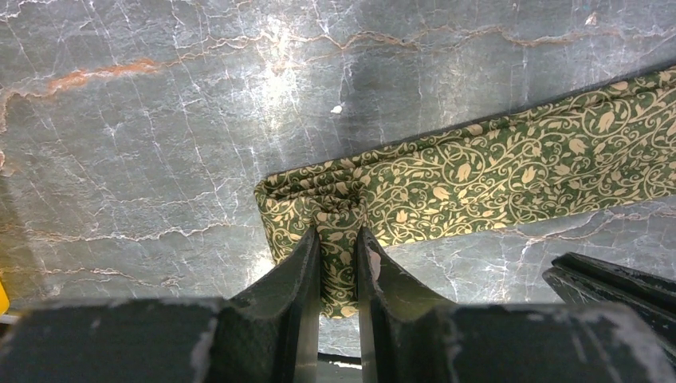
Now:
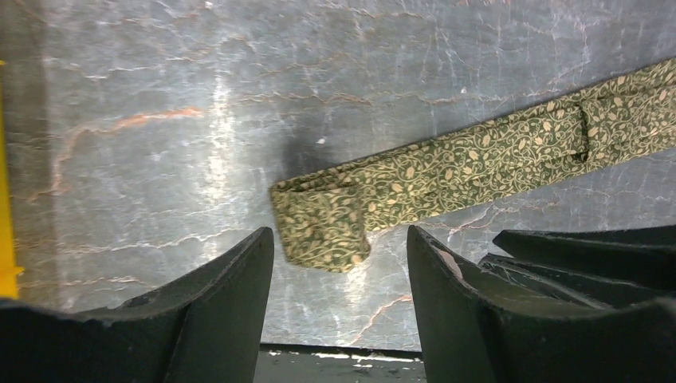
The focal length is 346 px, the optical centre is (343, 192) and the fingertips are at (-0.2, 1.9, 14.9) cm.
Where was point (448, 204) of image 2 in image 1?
[522, 214]
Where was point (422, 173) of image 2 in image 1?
[484, 174]
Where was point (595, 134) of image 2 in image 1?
out of view
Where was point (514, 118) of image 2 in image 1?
[670, 79]
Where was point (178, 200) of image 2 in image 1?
[149, 187]
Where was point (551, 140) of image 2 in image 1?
out of view
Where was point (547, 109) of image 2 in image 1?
out of view
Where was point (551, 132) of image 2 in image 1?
out of view
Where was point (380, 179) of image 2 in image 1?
[416, 179]
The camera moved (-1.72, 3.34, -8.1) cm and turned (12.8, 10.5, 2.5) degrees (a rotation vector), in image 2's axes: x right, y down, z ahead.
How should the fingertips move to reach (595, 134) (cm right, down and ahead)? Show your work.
Same point in image 1: out of view, so can't triangulate
Depth by eye ≈ 24.4 cm
Right of the camera ≈ 18.1 cm
Down from the camera ≈ -4.1 cm
Offset = (right, down, depth) - fingertips = (18.1, -4.1, 24.4) - (-0.2, 1.9, 14.9) = (18.3, -6.0, 9.5) cm
Between the fingers? no
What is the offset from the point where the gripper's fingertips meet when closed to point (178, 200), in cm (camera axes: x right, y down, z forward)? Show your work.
Same point in image 1: (149, 187)
Lens distortion: small
Without the rotation = (149, 187) rotated by (-12.8, -10.5, -2.5) degrees = (49, 282)
Shift in x = 49 - 178 = -129 px
Pixels from centre = 49 - 343 = -294 px
Depth = (focal length * move right - pixels from centre * move ahead) / shift = (346 * (-1.72) - (-294) * (-8.1)) / (-129) = (-595.12 - 2381.4) / (-129) = -2976.52 / (-129) = 23.1 cm
Right of the camera = (x - centre x) * depth / focal length = (178 - 343) * 23.1 / 346 = -11.0 cm
Down from the camera = (y - centre y) * depth / focal length = (200 - 192) * 23.1 / 346 = 0.5 cm
Offset = (right, down, depth) - fingertips = (-11.0, 0.5, 23.1) - (-0.2, 1.9, 14.9) = (-10.8, -1.4, 8.2) cm
Between the fingers? no
